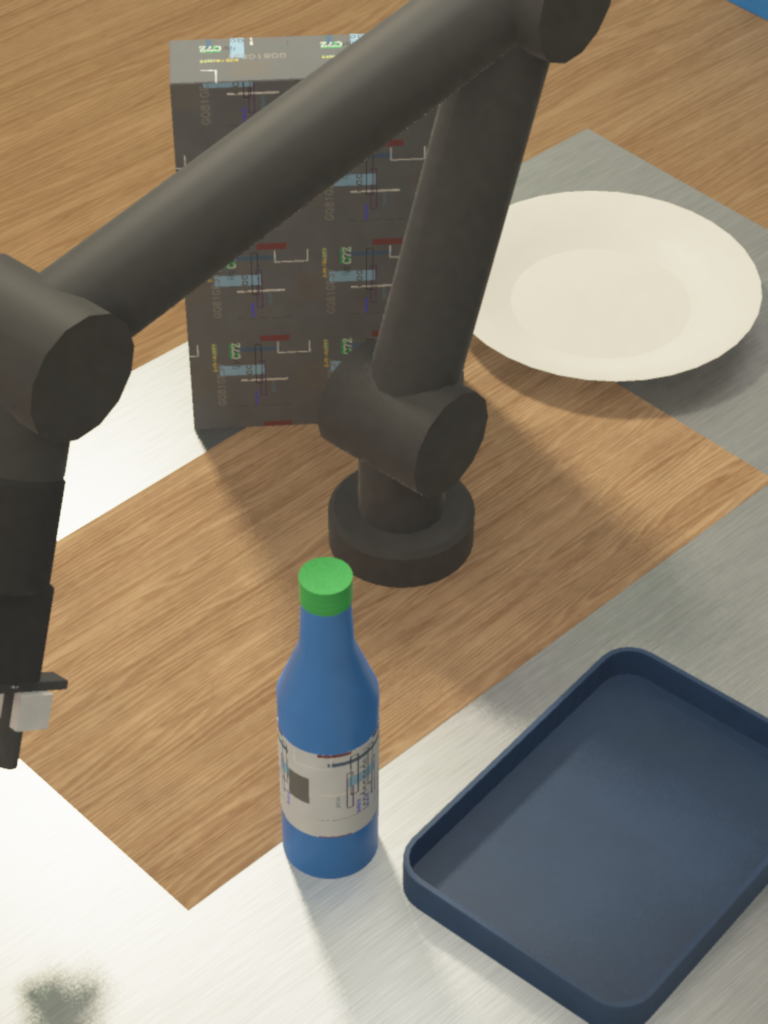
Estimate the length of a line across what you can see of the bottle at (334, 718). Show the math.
True size ≈ 5.8 cm
Edge pixels: (277, 718), (378, 718)
Size in the image = 378 - 277 = 101 px
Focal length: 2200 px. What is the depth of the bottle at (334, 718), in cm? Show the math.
Distance = focal length * true size / size in the image = 2200 * 5.8 / 101 = 126.3 cm
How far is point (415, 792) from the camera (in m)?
1.40
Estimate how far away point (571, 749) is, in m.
1.42
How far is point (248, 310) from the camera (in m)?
1.59
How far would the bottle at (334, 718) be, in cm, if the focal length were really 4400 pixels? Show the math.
Distance = focal length * true size / size in the image = 4400 * 5.8 / 101 = 252.7 cm
